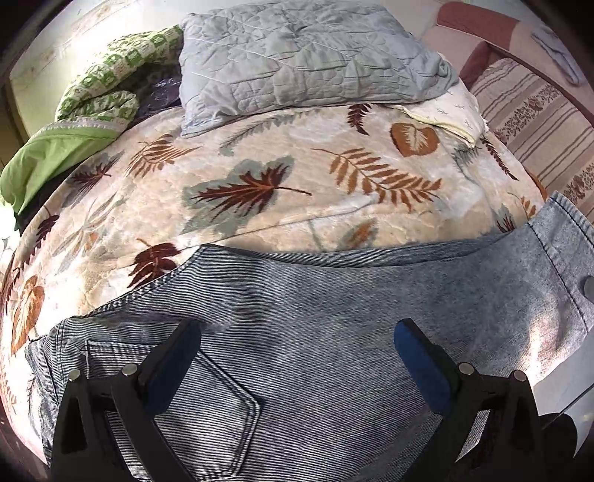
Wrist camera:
farther of the leaf-patterned bedspread at (x=260, y=167) and the white pillow at (x=446, y=108):
the white pillow
3D distance between the white pillow at (x=446, y=108) and the spot at pixel (x=430, y=344):
54.0 cm
depth at the back pocket at (x=223, y=400):
12.1 cm
the spot at pixel (x=427, y=393) vs the spot at pixel (x=234, y=89) nearer camera:
the spot at pixel (x=427, y=393)
